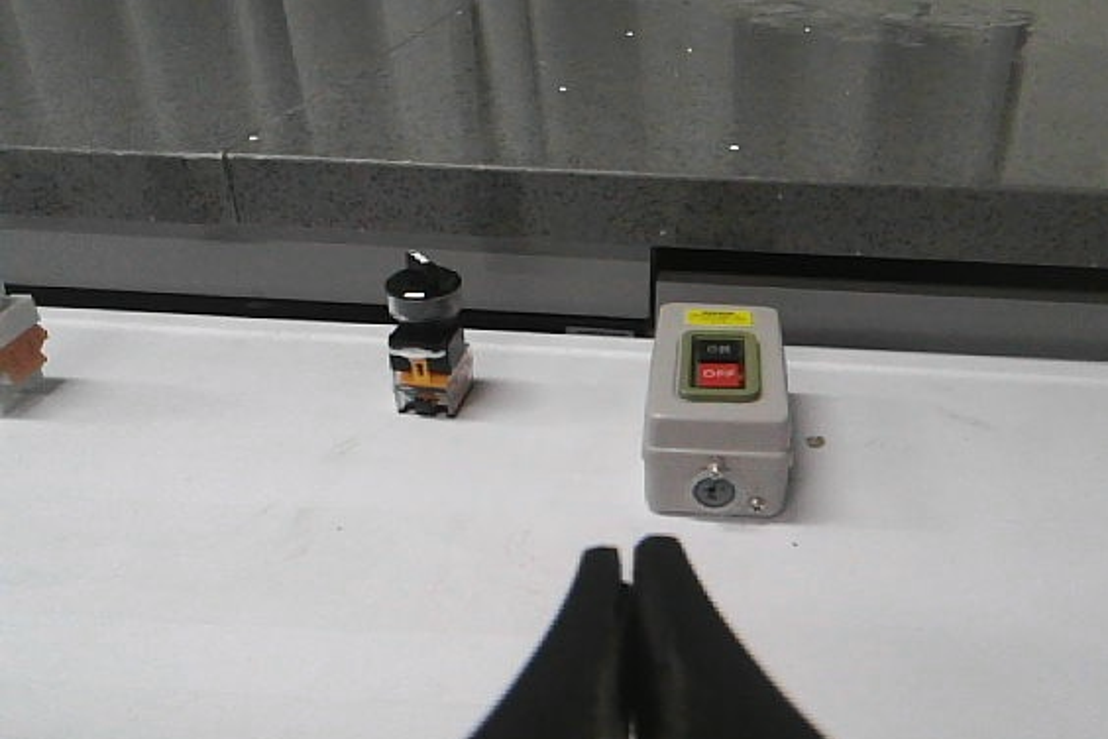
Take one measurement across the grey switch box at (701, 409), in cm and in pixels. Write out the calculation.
Real size ≈ 5.5 cm
Opposite edges: (647, 409), (788, 409)
Size in pixels = 788 − 647 = 141 px
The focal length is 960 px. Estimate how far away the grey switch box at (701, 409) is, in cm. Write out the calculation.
Depth = focal length × real size ÷ size in pixels = 960 × 5.5 ÷ 141 = 37.4 cm
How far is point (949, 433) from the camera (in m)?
0.451
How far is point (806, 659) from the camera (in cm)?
33.0
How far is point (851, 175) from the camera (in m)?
0.478
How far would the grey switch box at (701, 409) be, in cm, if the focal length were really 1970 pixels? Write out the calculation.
Depth = focal length × real size ÷ size in pixels = 1970 × 5.5 ÷ 141 = 76.8 cm
